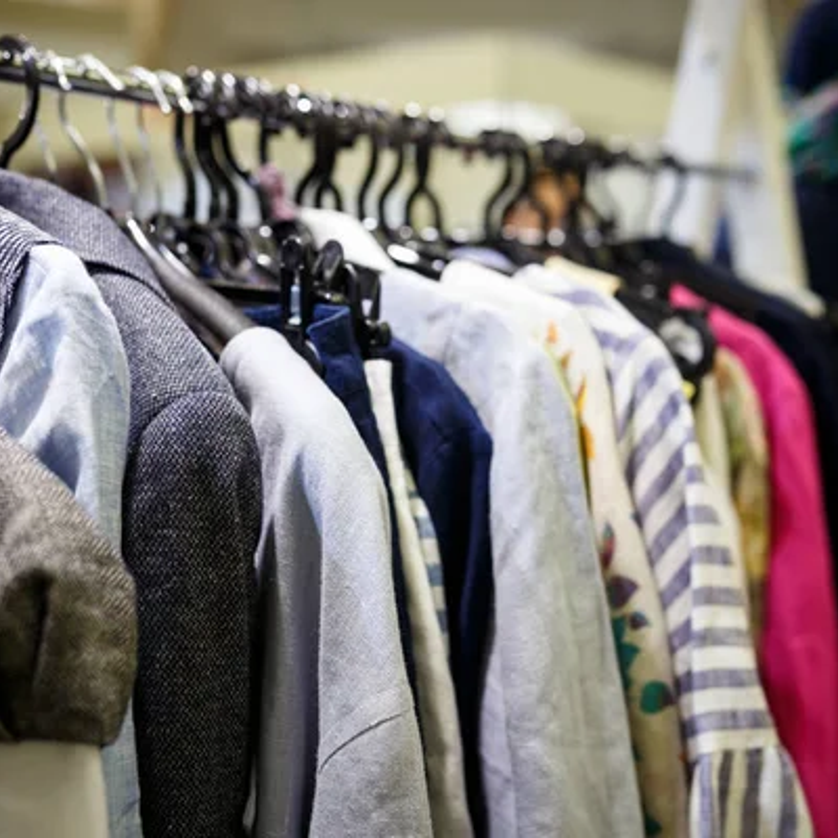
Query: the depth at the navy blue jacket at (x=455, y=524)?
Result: 1.75 meters
